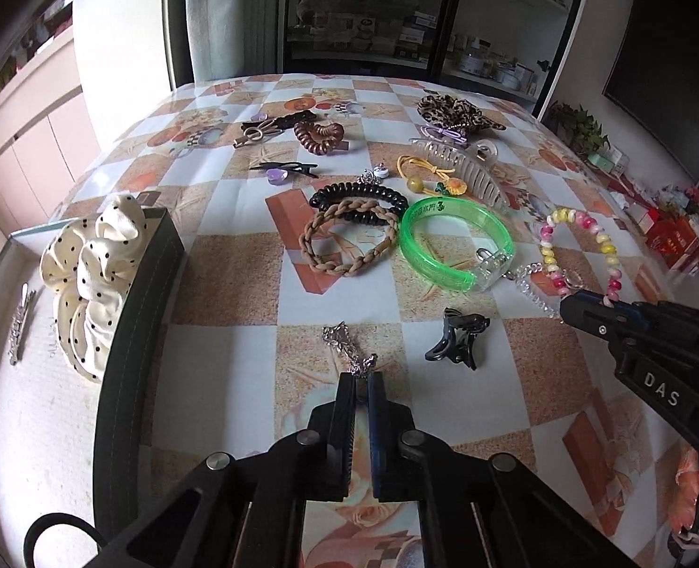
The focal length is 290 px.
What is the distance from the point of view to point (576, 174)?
0.294 metres

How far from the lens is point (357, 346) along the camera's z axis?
140 mm

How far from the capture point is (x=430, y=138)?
0.271m

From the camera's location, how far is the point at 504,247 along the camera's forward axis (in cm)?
17.8

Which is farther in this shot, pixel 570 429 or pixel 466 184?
pixel 466 184

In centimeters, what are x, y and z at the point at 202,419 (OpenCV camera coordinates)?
(-7.0, 6.1, 11.2)

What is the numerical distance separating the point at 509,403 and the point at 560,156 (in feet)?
1.309

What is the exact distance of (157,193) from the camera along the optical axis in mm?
202

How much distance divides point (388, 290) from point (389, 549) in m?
0.134

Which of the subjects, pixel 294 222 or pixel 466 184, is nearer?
pixel 294 222

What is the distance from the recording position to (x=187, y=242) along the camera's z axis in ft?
0.567

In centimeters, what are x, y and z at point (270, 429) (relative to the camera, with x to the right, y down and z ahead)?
(-3.6, 6.3, 11.4)

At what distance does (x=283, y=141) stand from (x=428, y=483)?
11.31 inches

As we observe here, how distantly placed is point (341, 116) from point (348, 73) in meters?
0.681

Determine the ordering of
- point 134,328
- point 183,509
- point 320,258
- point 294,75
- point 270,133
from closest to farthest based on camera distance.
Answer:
point 183,509
point 134,328
point 320,258
point 270,133
point 294,75

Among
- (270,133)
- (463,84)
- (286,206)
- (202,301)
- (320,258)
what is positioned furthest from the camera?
(463,84)

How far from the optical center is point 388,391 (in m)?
0.128

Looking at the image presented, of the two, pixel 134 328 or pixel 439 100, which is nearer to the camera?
pixel 134 328

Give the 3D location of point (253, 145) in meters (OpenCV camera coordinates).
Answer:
(-0.095, -0.137, 0.251)

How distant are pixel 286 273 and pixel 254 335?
4.1 cm

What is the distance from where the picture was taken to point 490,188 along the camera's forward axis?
0.661 ft

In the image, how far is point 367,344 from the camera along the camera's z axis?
14.2 centimetres

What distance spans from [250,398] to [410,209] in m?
0.147
